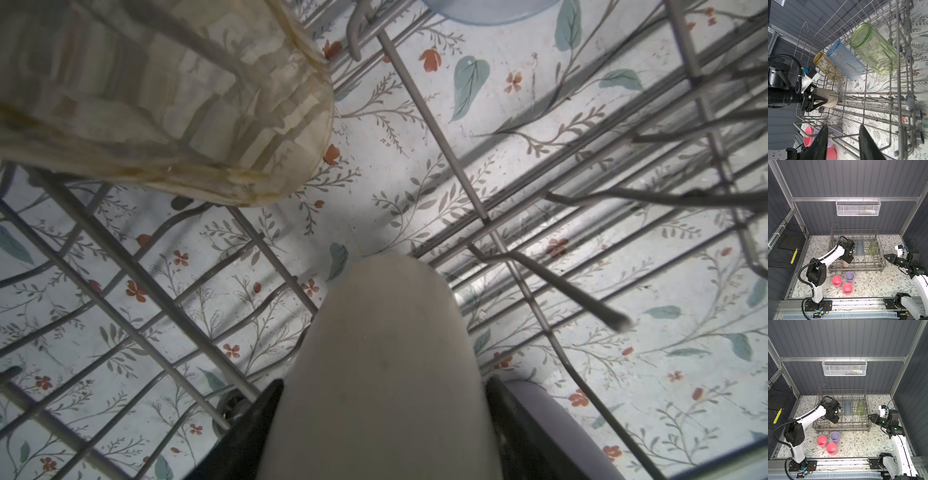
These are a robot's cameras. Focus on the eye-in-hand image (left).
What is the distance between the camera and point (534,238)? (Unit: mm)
Around 155 millimeters

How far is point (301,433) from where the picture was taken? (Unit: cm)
Around 7.0 centimeters

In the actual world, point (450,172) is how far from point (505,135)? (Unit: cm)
Around 3.8 centimeters

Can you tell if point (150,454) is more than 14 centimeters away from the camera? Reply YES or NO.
YES

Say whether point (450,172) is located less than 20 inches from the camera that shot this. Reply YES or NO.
YES

